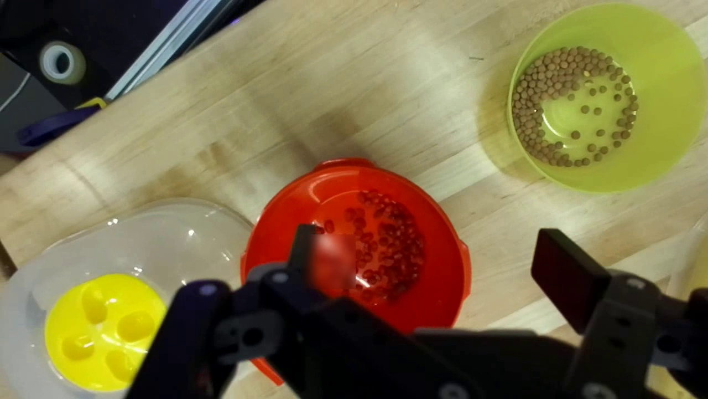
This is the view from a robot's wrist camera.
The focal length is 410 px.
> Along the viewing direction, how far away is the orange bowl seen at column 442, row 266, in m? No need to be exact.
0.29
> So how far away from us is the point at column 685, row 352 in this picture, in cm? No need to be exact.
11
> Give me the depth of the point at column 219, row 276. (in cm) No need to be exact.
34
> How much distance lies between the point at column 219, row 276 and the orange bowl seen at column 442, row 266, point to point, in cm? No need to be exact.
18
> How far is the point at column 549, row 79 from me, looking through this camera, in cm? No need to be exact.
30
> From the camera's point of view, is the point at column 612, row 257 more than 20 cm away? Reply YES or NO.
YES.
